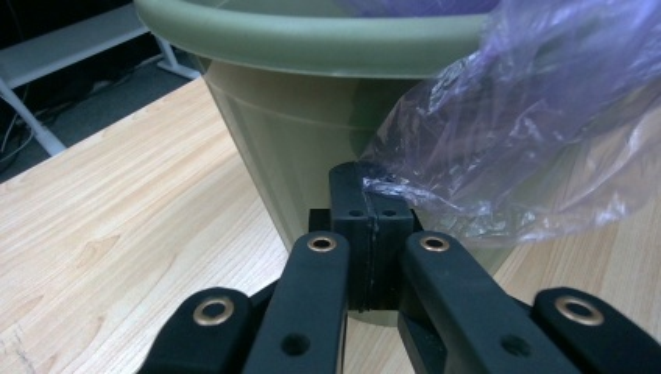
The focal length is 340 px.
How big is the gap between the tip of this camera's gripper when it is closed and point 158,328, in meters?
0.203

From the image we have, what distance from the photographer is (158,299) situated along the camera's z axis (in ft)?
0.816

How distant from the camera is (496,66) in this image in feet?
0.238

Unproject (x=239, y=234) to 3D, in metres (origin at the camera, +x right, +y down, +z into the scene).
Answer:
(-0.077, 0.040, 0.285)

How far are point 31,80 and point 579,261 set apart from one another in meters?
2.024

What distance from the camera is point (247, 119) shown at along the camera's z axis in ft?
0.371

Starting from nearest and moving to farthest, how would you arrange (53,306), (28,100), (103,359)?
(103,359) → (53,306) → (28,100)

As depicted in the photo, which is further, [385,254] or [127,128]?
[127,128]

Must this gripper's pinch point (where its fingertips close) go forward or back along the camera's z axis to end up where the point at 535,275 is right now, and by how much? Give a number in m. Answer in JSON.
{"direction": "forward", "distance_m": 0.126}

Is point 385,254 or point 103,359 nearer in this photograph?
point 385,254

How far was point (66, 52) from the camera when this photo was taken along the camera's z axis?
1.567 meters

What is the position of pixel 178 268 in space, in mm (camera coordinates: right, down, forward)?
(-120, 64, 266)

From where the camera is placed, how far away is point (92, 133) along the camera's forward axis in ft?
5.148

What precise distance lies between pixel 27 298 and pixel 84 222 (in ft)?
0.245

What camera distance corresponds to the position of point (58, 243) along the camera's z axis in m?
0.295

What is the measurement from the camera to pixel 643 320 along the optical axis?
0.695ft

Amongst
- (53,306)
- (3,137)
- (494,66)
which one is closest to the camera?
(494,66)

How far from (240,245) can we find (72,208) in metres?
0.186

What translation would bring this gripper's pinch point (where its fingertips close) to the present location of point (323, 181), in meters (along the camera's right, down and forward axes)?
(-0.012, -0.004, 0.013)

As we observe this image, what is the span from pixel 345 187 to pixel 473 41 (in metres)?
0.047

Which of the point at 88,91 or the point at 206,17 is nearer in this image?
the point at 206,17

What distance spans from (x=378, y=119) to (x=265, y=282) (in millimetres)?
192

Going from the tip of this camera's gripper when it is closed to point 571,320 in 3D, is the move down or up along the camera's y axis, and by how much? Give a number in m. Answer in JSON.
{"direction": "down", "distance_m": 0.020}

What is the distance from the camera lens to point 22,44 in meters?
1.469

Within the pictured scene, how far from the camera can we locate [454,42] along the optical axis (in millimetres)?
70

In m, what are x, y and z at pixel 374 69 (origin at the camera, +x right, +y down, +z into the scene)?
(0.010, -0.025, 0.073)

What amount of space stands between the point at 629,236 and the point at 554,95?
0.256 metres
